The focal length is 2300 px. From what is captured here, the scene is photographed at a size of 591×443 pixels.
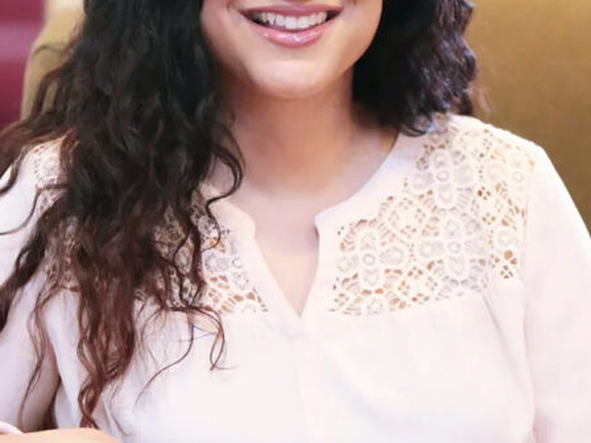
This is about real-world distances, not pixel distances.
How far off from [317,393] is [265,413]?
0.16ft

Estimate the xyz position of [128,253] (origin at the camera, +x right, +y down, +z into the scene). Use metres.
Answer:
(-0.15, 0.03, 2.13)

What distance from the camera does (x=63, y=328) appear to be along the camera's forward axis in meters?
2.16

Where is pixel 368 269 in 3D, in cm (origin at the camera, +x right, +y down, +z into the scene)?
(7, 5, 217)

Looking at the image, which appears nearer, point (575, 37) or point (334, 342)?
point (334, 342)

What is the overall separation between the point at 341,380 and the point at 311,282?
124 millimetres

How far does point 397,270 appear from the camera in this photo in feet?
7.16

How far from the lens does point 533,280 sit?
7.17 ft

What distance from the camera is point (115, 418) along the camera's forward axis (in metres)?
2.13

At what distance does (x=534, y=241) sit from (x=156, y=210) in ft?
1.19

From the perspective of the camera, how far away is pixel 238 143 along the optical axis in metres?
2.26

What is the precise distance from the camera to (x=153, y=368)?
83.5 inches

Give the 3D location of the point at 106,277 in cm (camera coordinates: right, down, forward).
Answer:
(-18, 5, 213)

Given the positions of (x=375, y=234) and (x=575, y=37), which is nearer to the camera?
(x=375, y=234)

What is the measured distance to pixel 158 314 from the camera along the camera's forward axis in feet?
7.03

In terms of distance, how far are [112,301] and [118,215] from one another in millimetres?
92

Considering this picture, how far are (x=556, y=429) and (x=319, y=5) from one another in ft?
1.51

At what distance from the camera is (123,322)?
2108mm

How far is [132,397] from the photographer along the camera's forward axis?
212 centimetres

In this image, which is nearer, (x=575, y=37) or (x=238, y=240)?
(x=238, y=240)

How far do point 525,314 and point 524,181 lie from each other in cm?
14
